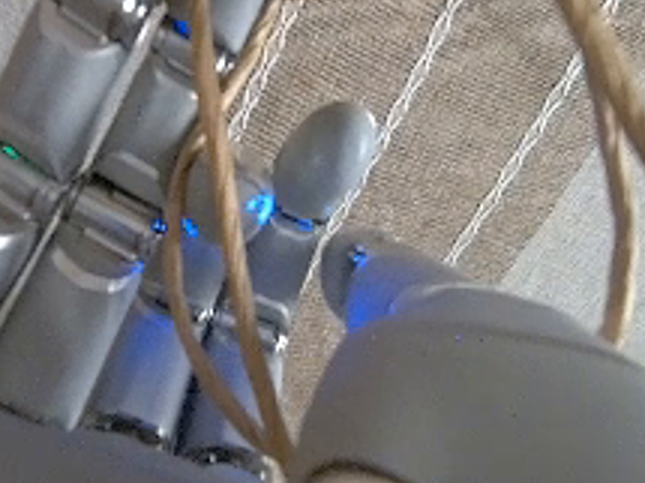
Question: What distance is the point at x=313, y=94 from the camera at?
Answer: 51.1 centimetres

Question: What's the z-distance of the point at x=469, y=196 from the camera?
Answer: 57.4 centimetres

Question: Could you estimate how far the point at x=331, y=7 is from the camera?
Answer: 48.9 centimetres

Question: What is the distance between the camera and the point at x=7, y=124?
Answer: 8.8 centimetres

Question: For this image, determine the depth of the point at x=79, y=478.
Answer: 6.6 centimetres

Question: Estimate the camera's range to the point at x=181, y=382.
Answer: 11.9 centimetres

